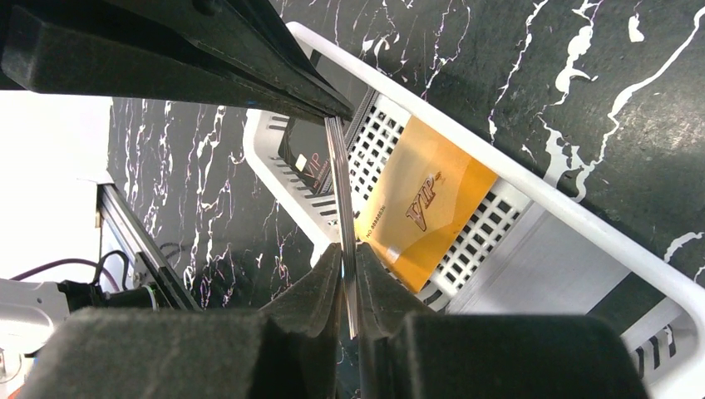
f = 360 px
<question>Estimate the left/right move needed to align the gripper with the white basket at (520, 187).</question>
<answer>right by 6.9cm</answer>
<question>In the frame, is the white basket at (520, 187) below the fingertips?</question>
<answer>no</answer>
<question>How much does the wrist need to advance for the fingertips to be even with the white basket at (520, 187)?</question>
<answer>1.5cm</answer>
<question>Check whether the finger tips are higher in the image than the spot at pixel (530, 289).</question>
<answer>yes</answer>
